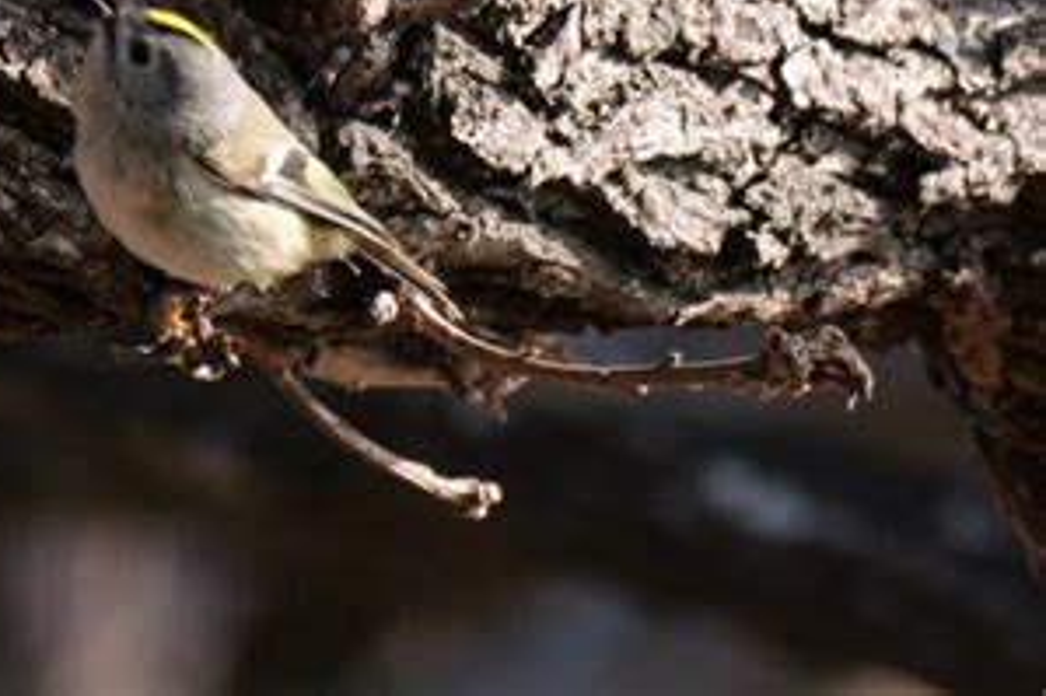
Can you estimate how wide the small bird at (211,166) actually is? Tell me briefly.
It's about 1.6 in across.

